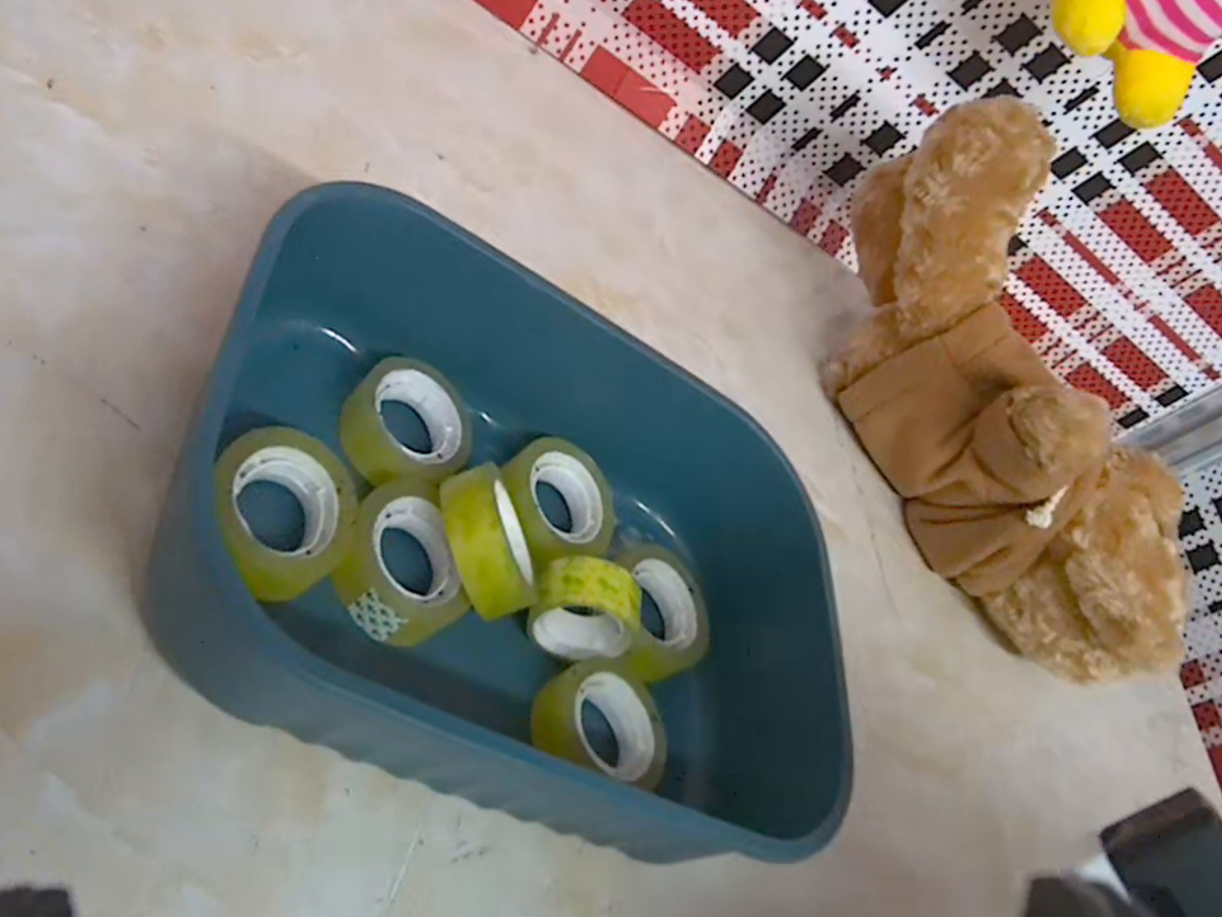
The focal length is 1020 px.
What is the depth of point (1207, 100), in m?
0.661
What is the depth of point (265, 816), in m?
0.284
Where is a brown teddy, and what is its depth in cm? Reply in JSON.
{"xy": [1036, 506], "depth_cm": 52.5}
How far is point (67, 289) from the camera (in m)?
0.323
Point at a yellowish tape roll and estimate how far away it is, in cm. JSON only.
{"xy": [271, 456], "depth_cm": 32.3}
